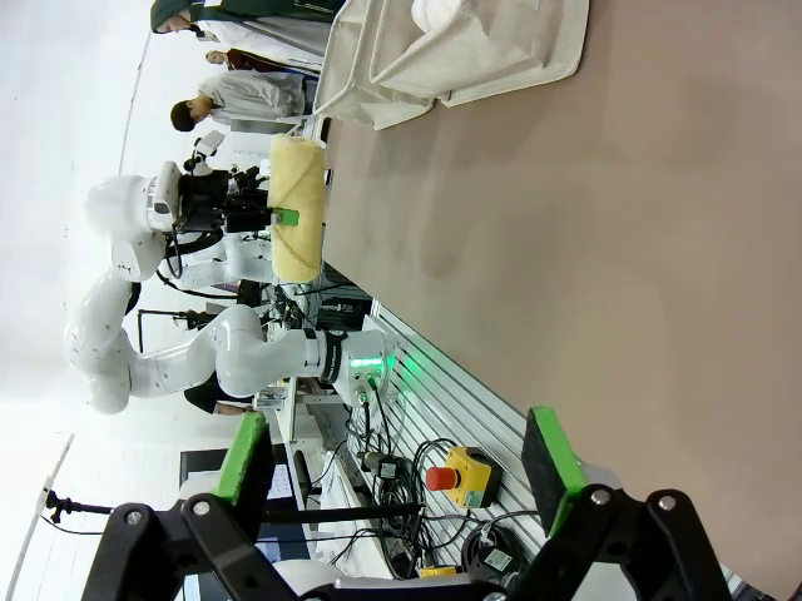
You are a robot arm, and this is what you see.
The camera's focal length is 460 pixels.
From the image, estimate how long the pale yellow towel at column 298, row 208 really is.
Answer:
Looks like 21.2 cm.
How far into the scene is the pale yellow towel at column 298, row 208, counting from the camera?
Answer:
Somewhere near 62.4 cm.
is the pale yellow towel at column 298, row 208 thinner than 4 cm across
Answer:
No.
